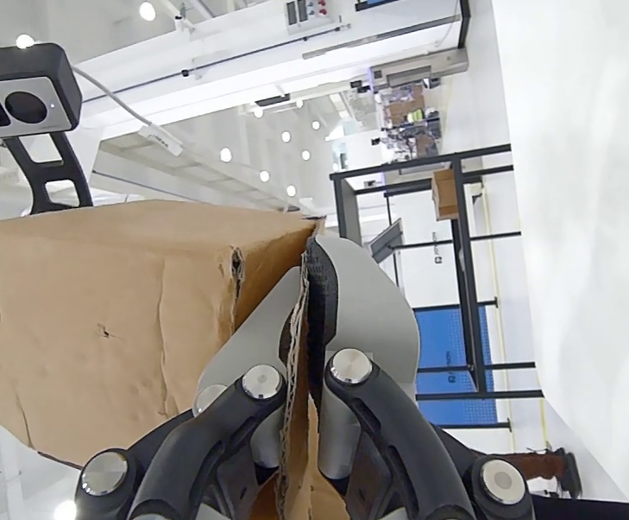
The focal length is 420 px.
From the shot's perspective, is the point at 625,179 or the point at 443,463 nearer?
the point at 443,463

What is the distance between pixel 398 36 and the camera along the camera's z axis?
11.879 feet

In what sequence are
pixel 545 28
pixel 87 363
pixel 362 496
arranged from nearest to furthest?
1. pixel 362 496
2. pixel 87 363
3. pixel 545 28

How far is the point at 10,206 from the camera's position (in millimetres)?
3350

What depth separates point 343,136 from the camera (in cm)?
553.9

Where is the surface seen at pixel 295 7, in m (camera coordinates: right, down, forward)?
(-0.179, -2.171, 3.537)

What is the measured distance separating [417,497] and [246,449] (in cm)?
3.4

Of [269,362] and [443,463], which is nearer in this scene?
[443,463]

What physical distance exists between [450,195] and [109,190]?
3.221 m

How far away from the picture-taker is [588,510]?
0.828 metres

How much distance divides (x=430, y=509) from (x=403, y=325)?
0.154 ft

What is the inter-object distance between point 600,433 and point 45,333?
41.7 centimetres

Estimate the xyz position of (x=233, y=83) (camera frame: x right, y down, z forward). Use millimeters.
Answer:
(-716, -1518, 3599)

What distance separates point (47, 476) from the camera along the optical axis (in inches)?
126.85

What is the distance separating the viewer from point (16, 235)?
0.114 m

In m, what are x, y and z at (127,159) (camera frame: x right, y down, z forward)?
(-1.880, -0.992, 4.180)

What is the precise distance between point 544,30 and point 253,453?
1.479ft

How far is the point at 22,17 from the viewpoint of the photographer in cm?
334.5

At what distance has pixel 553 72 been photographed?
14.54 inches

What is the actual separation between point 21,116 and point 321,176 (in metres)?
5.749

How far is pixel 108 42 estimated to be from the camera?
398.6cm

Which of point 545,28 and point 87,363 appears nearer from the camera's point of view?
point 87,363

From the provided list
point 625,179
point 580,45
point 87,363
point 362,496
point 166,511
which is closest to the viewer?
point 166,511
